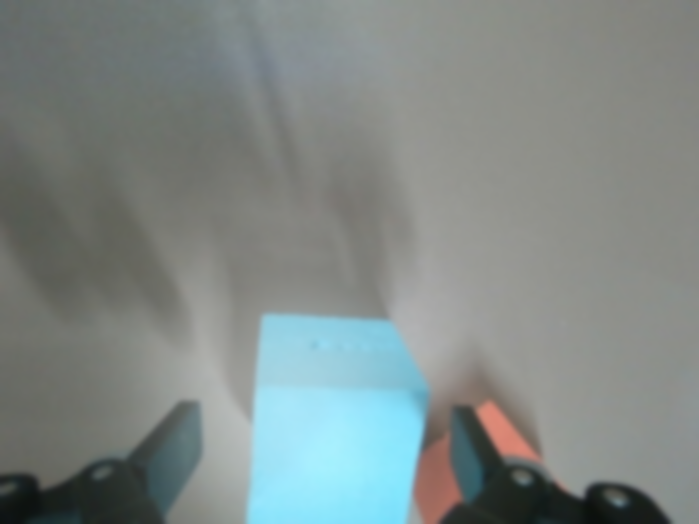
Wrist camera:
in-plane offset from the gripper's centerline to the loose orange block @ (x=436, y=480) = Right: 5.1 cm / down: 4.5 cm
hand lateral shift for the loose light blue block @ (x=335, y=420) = Right: 0.5 cm
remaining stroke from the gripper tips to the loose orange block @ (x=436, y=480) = 3.5 cm
